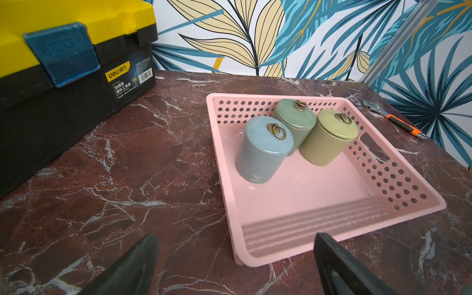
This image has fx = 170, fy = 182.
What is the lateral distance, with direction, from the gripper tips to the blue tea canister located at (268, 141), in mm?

Right by 48 millimeters.

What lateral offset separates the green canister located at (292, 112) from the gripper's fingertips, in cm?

Right by 10 centimeters.

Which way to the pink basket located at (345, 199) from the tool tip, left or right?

Right.

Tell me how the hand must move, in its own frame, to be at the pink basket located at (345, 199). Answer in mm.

Right by 213 millimeters; down by 143 millimeters; forward by 181 millimeters.

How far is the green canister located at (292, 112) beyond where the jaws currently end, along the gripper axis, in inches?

Roughly 9 inches.

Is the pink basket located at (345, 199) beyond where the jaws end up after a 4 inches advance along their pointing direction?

Yes.

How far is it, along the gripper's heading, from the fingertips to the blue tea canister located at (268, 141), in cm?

Roughly 16 centimeters.

